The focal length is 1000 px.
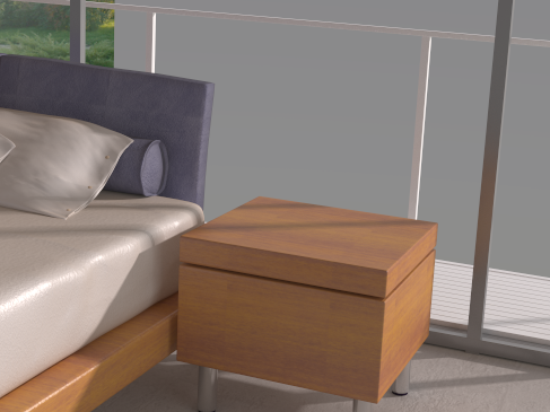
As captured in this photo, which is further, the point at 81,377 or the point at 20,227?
the point at 20,227

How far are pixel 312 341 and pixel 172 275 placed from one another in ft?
1.76

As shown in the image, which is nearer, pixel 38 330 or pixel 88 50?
pixel 38 330

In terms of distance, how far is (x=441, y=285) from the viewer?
411 cm

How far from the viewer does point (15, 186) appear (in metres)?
3.12

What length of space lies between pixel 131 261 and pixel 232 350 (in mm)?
390

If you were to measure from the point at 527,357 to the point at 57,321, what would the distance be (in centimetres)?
176

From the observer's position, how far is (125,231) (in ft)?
9.58

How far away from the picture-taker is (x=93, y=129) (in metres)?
3.31

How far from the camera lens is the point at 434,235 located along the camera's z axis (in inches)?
124

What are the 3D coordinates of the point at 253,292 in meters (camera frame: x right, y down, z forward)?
(-0.06, 0.25, 2.86)

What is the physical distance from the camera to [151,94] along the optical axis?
3.41 m

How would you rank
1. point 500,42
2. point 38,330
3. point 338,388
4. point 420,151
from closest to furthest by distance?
point 38,330, point 338,388, point 500,42, point 420,151

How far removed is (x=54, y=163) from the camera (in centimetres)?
319

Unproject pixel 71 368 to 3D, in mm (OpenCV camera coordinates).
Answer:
(-520, 416, 2620)

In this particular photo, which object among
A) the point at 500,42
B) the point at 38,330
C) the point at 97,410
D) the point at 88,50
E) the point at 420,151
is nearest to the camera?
the point at 38,330

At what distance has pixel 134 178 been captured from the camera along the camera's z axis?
326cm

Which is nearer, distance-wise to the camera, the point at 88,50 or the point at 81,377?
the point at 81,377

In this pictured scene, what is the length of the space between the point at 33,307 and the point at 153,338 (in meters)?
0.53

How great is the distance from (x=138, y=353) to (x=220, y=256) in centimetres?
35

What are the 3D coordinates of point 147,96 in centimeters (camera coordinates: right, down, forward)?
(-43, -37, 342)

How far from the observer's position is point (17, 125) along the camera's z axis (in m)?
3.34

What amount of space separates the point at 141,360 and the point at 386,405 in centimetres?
81
